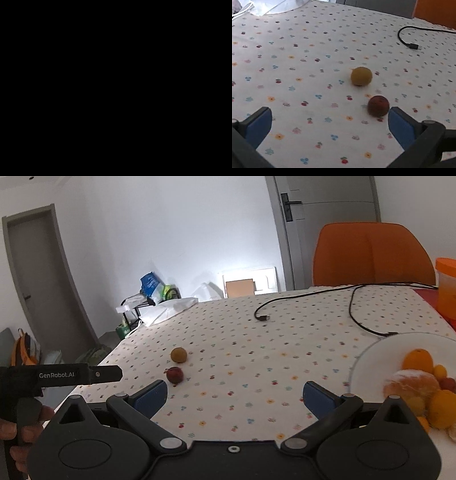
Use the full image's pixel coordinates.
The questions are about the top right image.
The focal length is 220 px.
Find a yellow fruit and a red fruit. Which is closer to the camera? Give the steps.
Yellow fruit: pixel (361, 76), depth ≈ 28.3 cm
Red fruit: pixel (378, 106), depth ≈ 24.6 cm
Compare the depths: 24.6 < 28.3
Answer: red fruit
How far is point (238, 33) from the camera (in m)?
0.34
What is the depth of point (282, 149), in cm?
19.2
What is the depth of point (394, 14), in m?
1.83
